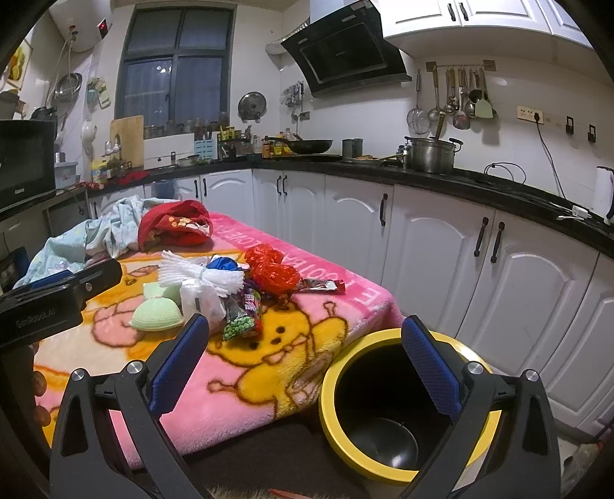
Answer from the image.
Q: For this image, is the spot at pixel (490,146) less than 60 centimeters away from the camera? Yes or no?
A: No.
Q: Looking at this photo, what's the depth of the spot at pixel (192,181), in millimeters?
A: Roughly 1466 millimeters from the viewpoint.
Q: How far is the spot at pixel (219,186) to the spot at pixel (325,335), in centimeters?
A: 156.1 centimeters
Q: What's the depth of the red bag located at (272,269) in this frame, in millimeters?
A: Roughly 353 millimeters from the viewpoint.
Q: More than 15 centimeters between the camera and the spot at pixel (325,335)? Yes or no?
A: Yes.
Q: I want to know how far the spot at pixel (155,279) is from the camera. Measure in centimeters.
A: Somewhere near 41.6 centimeters.
